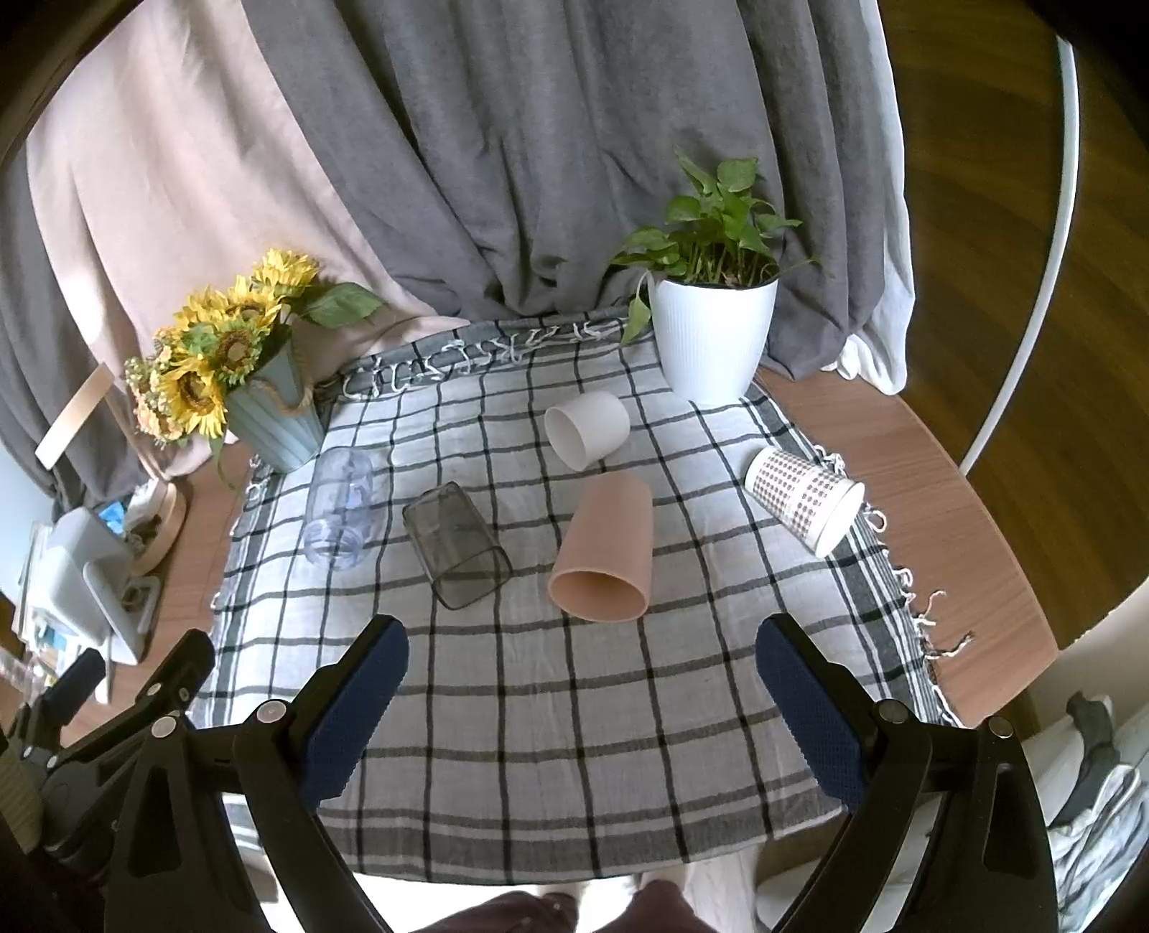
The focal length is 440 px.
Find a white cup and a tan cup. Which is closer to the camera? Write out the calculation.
White cup: at (588, 425), depth ≈ 40.7 cm
Tan cup: at (580, 591), depth ≈ 34.4 cm
Comparison: 34.4 < 40.7
Closer: tan cup
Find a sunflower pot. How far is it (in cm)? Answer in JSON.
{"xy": [273, 416], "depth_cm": 44.2}
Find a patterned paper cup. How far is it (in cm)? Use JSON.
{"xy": [808, 497], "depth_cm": 32.2}
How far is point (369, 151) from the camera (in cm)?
33.7
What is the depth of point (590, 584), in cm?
34.8
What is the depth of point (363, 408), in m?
0.579
